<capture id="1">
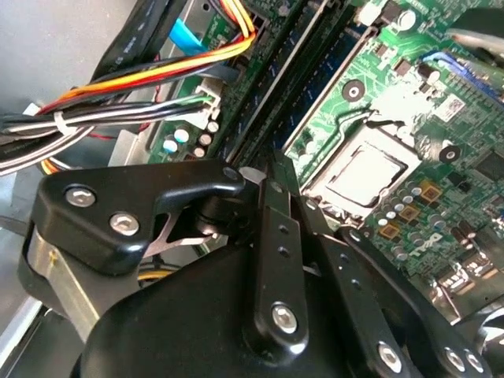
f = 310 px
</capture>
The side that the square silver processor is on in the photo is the right.
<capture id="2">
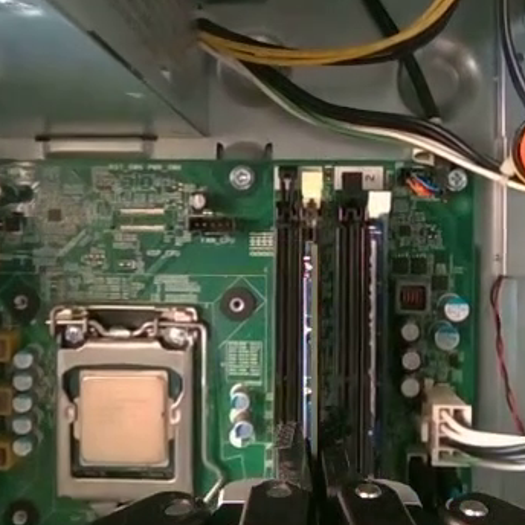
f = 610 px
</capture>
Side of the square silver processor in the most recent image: left.
